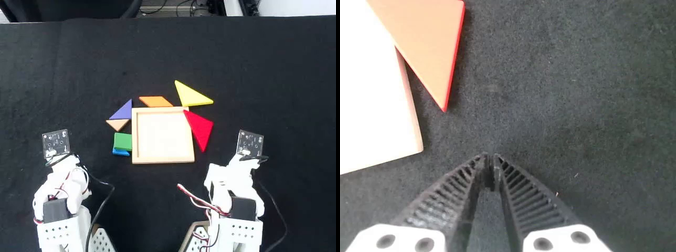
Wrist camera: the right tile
The depth of the red triangle at x=424, y=37 is 0.150 metres.
In camera coordinates, point x=579, y=36 has a depth of 0.145 metres.
In camera coordinates, point x=610, y=155 has a depth of 0.142 metres.
The camera's distance to point x=387, y=108 comes out to 0.158 metres.
The image puts point x=465, y=100 at a depth of 0.152 metres.
Measured from the camera, point x=647, y=71 is 0.141 metres away.
Point x=378, y=171 is at a depth of 0.158 metres.
